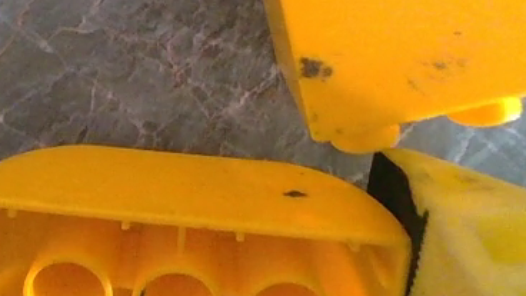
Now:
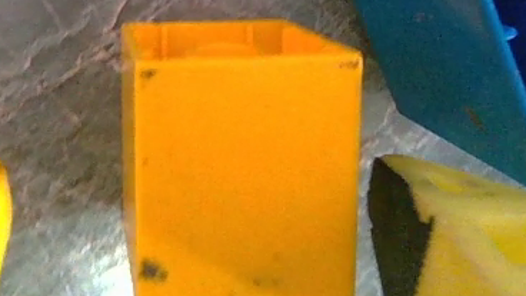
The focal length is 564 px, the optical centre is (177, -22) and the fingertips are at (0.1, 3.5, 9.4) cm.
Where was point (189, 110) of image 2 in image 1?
out of view
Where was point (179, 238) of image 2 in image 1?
[337, 24]
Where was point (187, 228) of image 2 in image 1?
[344, 11]
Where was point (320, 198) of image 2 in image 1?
out of view
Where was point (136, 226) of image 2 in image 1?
[285, 22]
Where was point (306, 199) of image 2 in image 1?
out of view
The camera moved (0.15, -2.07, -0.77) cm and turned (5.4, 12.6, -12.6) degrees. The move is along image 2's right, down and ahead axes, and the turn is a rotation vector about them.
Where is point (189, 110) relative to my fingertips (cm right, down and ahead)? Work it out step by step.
In image 1: out of view, so can't triangulate
Depth ≈ 7.4 cm
Right of the camera = (x - centre x) · depth / focal length = (189 - 177) · 7.4 / 564 = 0.2 cm
Down from the camera = (y - centre y) · depth / focal length = (110 - (-22)) · 7.4 / 564 = 1.7 cm
Offset = (right, down, depth) - fingertips = (0.2, 1.7, 7.4) - (0.1, 3.5, 9.4) = (0.1, -1.8, -2.0) cm
Is that point where the fingertips would close? no
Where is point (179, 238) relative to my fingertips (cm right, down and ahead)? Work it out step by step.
In image 1: (337, 24)
Lens distortion: small
Corrected for the turn = (337, 24) rotated by (-5.4, -12.6, 12.6) degrees = (192, 95)
Disparity in y = 95 - 238 = -143 px
Pixels from centre = 95 - (-22) = 117 px
Depth = (focal length · move down - pixels from centre · move ahead) / disparity = (564 · (-2.07) - 117 · (-0.77)) / (-143) = (-1167.48 - (-90.09)) / (-143) = -1077.39 / (-143) = 7.5 cm
Right of the camera = (x - centre x) · depth / focal length = (179 - 177) · 7.5 / 564 = 0.0 cm
Down from the camera = (y - centre y) · depth / focal length = (238 - (-22)) · 7.5 / 564 = 3.5 cm
Offset = (right, down, depth) - fingertips = (0.0, 3.5, 7.5) - (0.1, 3.5, 9.4) = (-0.1, 0.0, -1.9) cm
Is that point where the fingertips would close? yes
